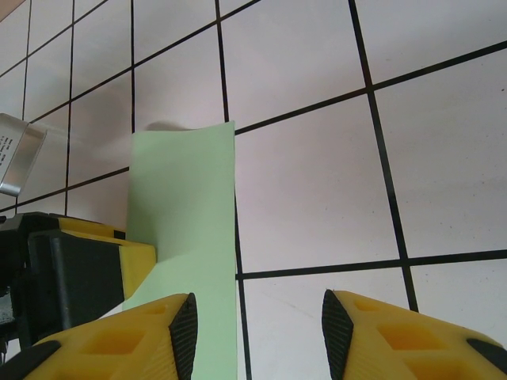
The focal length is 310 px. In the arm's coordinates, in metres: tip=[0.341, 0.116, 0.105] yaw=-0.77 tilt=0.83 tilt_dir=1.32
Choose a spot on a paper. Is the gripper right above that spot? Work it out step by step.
Paper: at (182, 170)
Spot straight below the gripper: (342, 288)
Offset right in the picture ≈ -0.115 m
Offset up in the picture ≈ 0.087 m
Picture right, in the arm's axes = (cos(yaw), sin(yaw)) = (cos(-0.77), sin(-0.77)) = (0.718, -0.696)
Picture up, in the arm's axes = (-sin(yaw), cos(yaw)) = (0.696, 0.718)
Move = offset right * picture right + offset up * picture up = -0.115 * (0.718, -0.696) + 0.087 * (0.696, 0.718) = (-0.022, 0.143) m
Target = tip + move = (0.341, 0.116) + (-0.022, 0.143) = (0.319, 0.259) m
Length of the move = sqrt((-0.022)^2 + 0.143^2) = 0.145 m
Lined up (within 0.02 m)? 0.145 >= 0.02, so no
